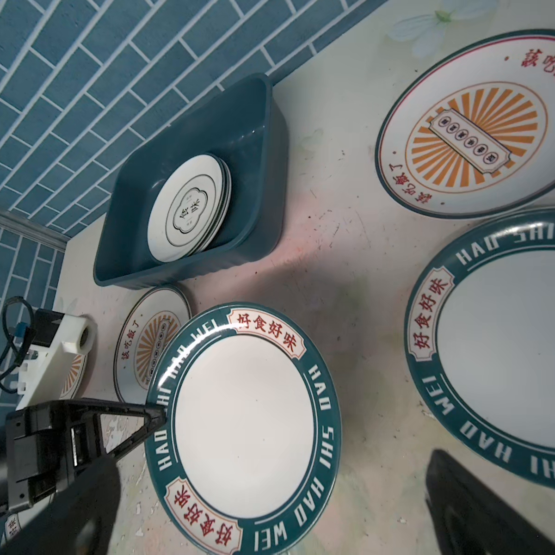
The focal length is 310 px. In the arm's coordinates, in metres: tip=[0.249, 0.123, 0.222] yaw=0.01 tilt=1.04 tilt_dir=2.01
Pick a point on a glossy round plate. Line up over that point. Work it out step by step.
Glossy round plate: pixel (554, 315)
Where the gripper would land: (419, 452)
Gap right in the image ≈ 0.110 m
Gap up in the image ≈ 0.085 m
Image right, in the arm's axes = (cos(yaw), sin(yaw)) = (cos(0.01), sin(0.01)) = (1.000, 0.010)
Image up, in the arm's axes = (-sin(yaw), cos(yaw)) = (-0.010, 1.000)
Move = gap right * image right + gap up * image up = 0.110 * (1.000, 0.010) + 0.085 * (-0.010, 1.000) = (0.109, 0.086) m
Goal = tip + move = (0.249, 0.123) + (0.109, 0.086) = (0.358, 0.209) m
Distance to move = sqrt(0.109^2 + 0.086^2) = 0.139 m
Already lined up (within 0.02 m)? 0.139 >= 0.02, so no
